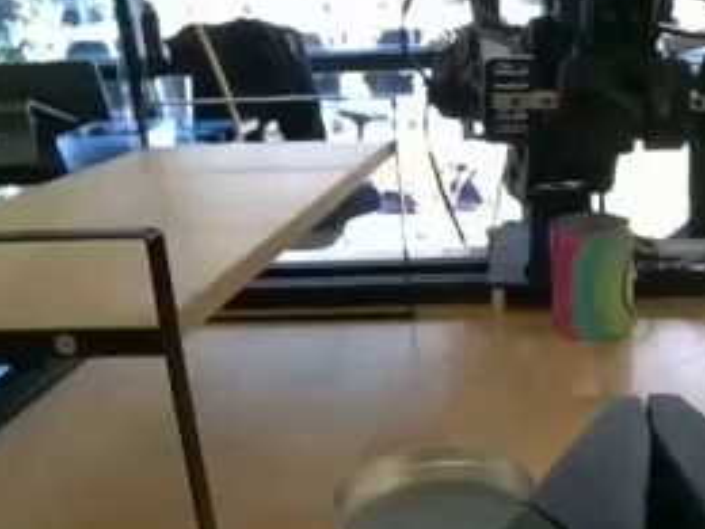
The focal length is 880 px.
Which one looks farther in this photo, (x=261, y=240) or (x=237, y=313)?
(x=237, y=313)

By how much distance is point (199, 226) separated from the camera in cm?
47.0

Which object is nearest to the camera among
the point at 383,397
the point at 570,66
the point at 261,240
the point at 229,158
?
the point at 261,240

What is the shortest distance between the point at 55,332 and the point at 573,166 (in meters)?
0.46

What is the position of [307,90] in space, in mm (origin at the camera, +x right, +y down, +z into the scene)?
(-142, -621, 3280)

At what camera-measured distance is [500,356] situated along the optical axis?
63.6cm

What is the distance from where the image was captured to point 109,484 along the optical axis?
20.90 inches

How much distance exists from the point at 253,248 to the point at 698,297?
44.9cm

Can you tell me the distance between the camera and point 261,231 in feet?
1.46

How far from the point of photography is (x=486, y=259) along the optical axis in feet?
2.67

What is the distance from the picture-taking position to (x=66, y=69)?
2.51 meters

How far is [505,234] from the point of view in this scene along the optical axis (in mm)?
794

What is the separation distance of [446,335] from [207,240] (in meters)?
0.29

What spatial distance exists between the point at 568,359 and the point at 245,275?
0.30 meters

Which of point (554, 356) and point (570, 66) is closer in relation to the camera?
point (570, 66)

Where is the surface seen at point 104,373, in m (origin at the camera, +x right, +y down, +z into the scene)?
(-0.174, 0.080, 0.693)

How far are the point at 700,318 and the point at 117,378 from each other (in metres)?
0.44

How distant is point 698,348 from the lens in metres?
0.61

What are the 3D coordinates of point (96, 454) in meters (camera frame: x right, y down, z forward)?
(-0.147, 0.114, 0.567)

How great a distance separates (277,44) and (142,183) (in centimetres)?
275.6

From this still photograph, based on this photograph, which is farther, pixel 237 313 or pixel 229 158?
pixel 237 313

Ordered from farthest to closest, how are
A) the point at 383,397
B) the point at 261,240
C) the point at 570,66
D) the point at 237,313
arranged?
1. the point at 237,313
2. the point at 383,397
3. the point at 570,66
4. the point at 261,240

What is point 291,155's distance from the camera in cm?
65.3
